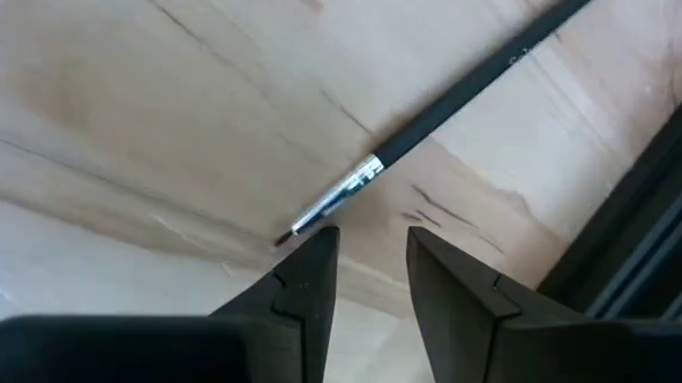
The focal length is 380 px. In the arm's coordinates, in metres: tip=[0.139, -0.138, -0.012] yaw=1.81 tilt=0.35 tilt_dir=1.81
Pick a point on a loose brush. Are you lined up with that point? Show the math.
Loose brush: at (452, 99)
Spot straight below the gripper: (368, 235)
Gap right in the picture ≈ 0.022 m
Gap up in the picture ≈ 0.040 m
Picture right, in the arm's axes = (cos(yaw), sin(yaw)) = (cos(1.81), sin(1.81)) = (-0.237, 0.972)
Picture up, in the arm's axes = (-sin(yaw), cos(yaw)) = (-0.972, -0.237)
Move = gap right × picture right + gap up × picture up = 0.022 × (-0.237, 0.972) + 0.040 × (-0.972, -0.237) = (-0.044, 0.012) m
Goal = tip + move = (0.139, -0.138) + (-0.044, 0.012) = (0.095, -0.126) m
Distance to move = √((-0.044)² + 0.012²) = 0.046 m
Lined up (within 0.02 m)? 0.046 ≥ 0.02, so no
